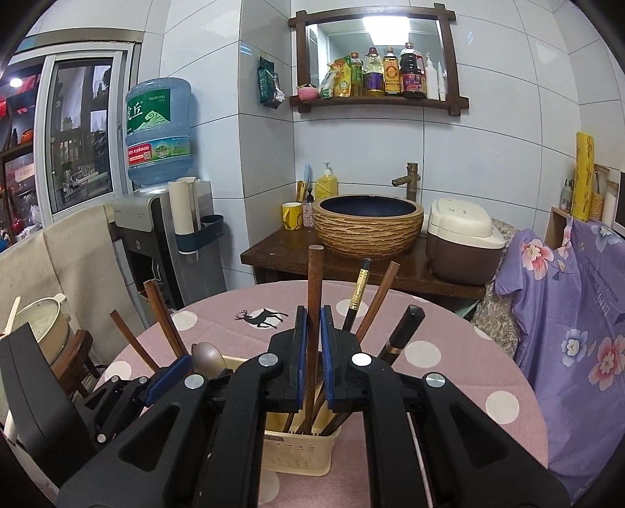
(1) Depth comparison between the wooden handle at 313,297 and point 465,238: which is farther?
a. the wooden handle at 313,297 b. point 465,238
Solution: b.
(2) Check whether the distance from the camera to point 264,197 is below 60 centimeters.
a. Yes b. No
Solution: b.
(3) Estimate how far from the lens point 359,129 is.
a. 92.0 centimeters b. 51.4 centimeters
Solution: a.
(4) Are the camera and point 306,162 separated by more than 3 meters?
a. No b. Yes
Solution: a.
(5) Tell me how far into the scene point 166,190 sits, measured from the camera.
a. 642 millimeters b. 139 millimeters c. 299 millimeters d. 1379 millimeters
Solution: a.
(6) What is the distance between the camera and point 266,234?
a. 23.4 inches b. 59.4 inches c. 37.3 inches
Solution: c.
